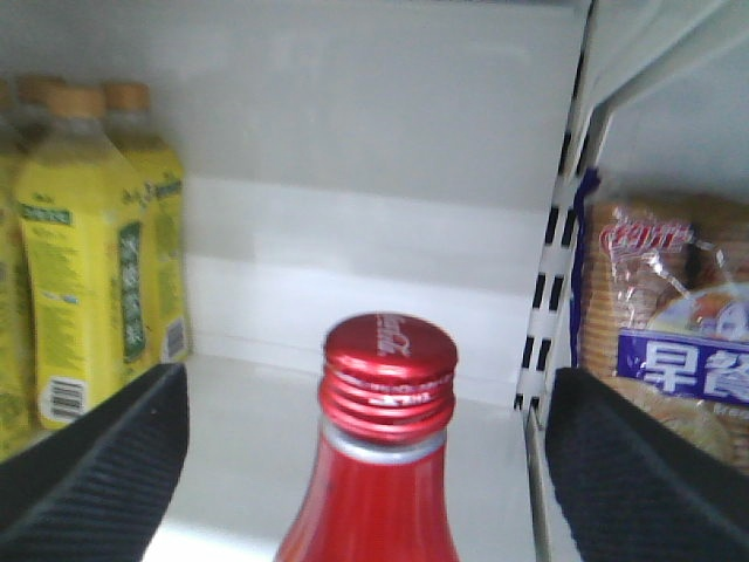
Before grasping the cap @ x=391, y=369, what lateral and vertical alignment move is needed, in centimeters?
Right by 0.3 cm, up by 1.6 cm

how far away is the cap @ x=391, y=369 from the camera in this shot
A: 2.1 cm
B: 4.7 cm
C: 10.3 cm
C: 10.3 cm

